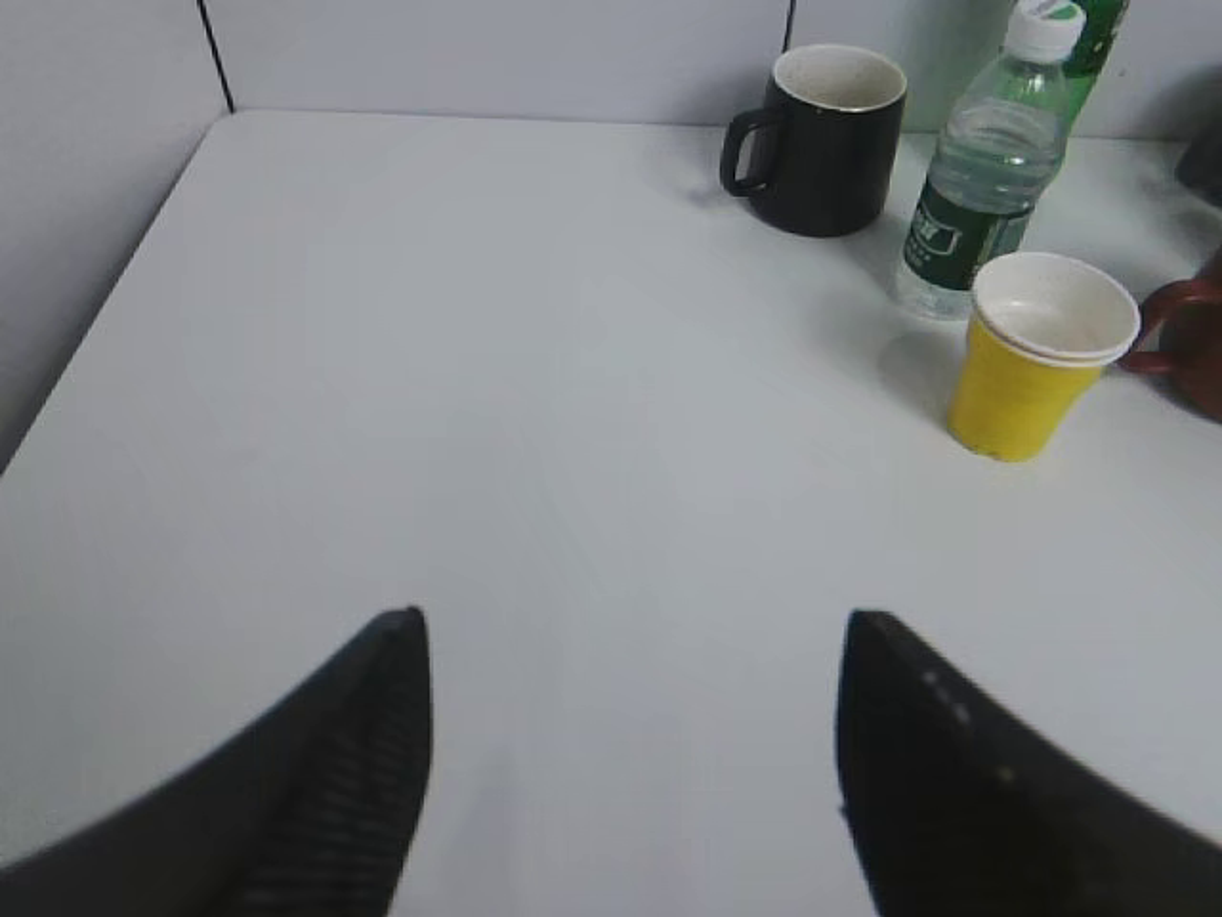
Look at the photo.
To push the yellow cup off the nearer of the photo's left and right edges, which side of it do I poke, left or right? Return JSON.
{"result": "left"}
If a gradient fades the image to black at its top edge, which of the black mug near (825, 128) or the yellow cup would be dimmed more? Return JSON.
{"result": "the black mug"}
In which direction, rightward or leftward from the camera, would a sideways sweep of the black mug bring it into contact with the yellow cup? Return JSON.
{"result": "rightward"}
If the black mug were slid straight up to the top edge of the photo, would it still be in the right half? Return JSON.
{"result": "yes"}
